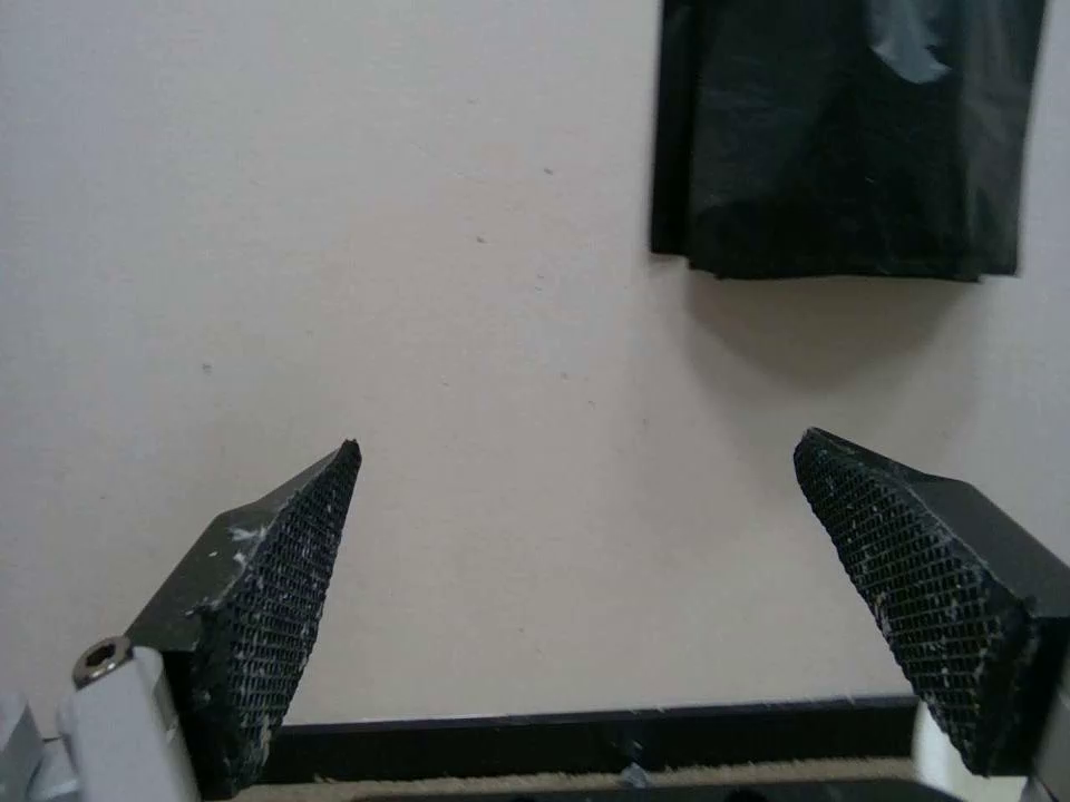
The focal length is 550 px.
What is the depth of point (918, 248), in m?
0.41
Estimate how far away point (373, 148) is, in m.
0.47
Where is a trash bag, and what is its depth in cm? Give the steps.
Pixel: (842, 135)
Opposite edges: (657, 136), (1024, 140)
Apparent size = √((1024 - 657)² + (140 - 136)²) = 367 px
True size ≈ 28.6 cm
Distance from the camera = focal length × true size / apparent size = 550 × 28.6 / 367 = 42.9 cm
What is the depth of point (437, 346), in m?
0.50
